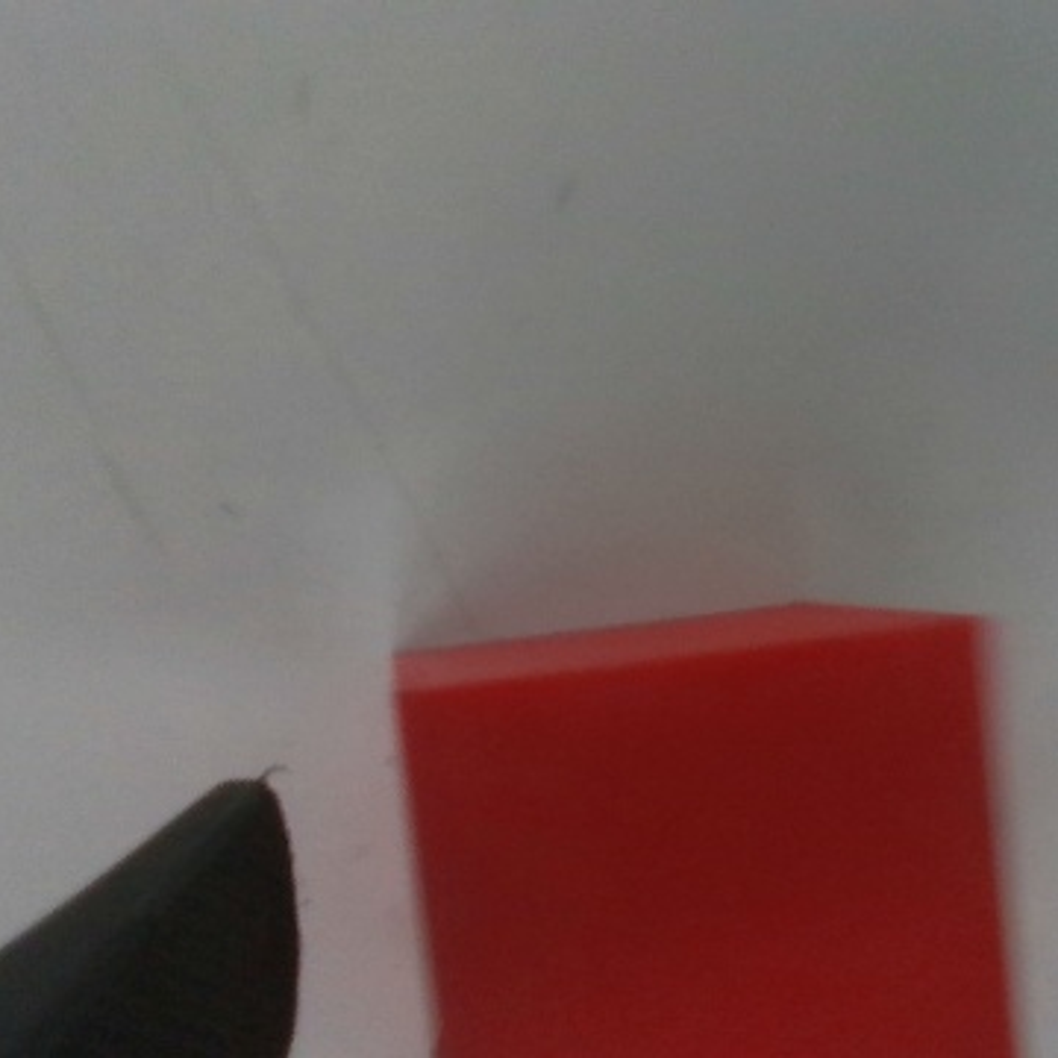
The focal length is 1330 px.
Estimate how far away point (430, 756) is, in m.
0.117
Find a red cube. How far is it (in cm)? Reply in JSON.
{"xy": [712, 839], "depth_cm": 11.9}
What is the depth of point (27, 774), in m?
0.145
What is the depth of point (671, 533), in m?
0.166
